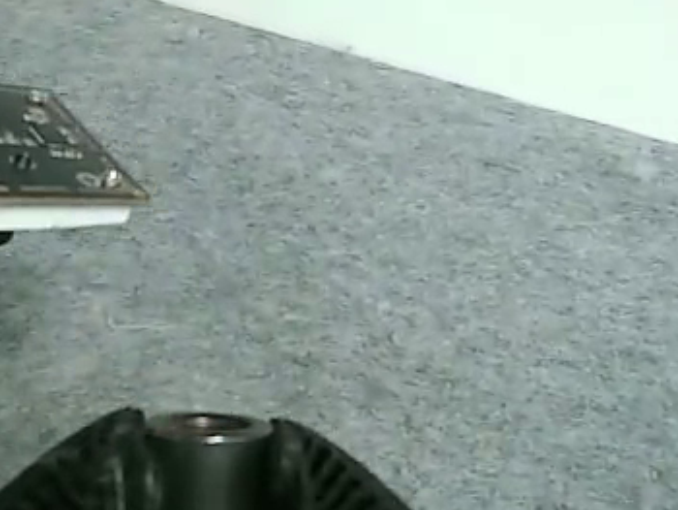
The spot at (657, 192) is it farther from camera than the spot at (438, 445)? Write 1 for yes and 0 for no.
1

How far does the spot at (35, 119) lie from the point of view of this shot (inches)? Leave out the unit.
5.7

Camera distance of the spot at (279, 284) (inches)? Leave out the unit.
12.0

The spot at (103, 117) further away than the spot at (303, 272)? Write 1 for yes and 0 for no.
1

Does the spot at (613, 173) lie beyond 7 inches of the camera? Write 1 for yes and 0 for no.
1

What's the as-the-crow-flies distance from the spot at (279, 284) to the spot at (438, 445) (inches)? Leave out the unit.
3.3

